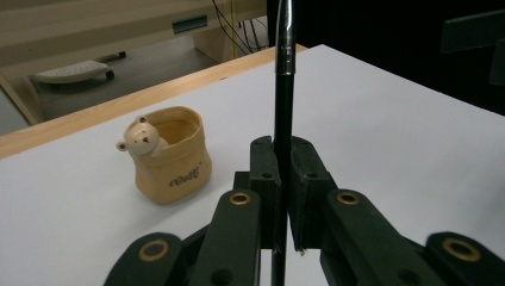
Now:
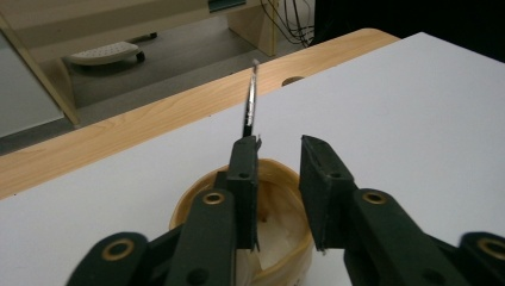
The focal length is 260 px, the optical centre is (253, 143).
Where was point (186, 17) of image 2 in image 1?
[152, 37]
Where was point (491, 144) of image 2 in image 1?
[343, 110]
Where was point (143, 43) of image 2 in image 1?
[112, 62]
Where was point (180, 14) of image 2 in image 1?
[146, 35]
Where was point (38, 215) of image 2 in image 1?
[38, 163]
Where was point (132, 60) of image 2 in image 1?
[102, 78]
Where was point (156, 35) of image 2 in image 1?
[125, 54]
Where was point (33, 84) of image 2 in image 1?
[2, 99]
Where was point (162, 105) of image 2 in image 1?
[127, 99]
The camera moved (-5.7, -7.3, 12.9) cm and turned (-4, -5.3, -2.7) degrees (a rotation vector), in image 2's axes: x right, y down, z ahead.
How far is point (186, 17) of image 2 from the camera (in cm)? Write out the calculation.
Match in image 1: (152, 37)
Lens distortion: small
With the camera's turn undone = (152, 37) rotated by (4, 5.3, 2.7) degrees = (182, 15)
Parallax in x = 182 - 186 = -4 px, too small to triangulate
Depth ≈ 125.3 cm
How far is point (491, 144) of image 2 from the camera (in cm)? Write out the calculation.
Match in image 1: (343, 110)
Lens distortion: small
With the camera's turn undone = (343, 110) rotated by (4, 5.3, 2.7) degrees = (374, 95)
Parallax in x = 374 - 491 = -117 px
Pixels from centre = 374 - 253 = 121 px
Depth = (focal length * move right - pixels from centre * move ahead) / parallax = (260 * (-5.7) - 121 * 12.9) / (-117) = (-1482 - 1560.9) / (-117) = -3042.9 / (-117) = 26.0 cm
